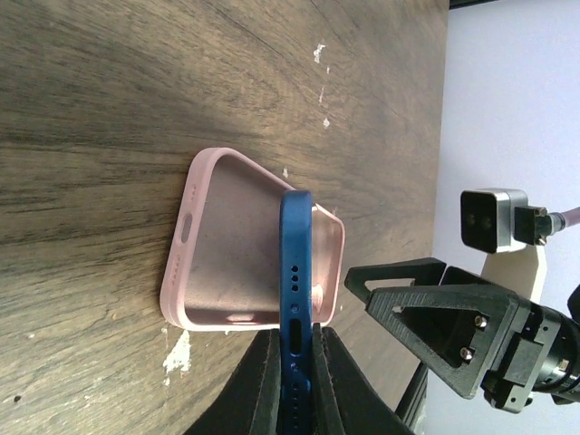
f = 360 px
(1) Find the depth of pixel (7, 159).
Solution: 3.6 inches, roughly.
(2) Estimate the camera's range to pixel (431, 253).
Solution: The camera is 26.5 inches from pixel (431, 253).
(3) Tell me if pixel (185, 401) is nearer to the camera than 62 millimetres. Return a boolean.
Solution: false
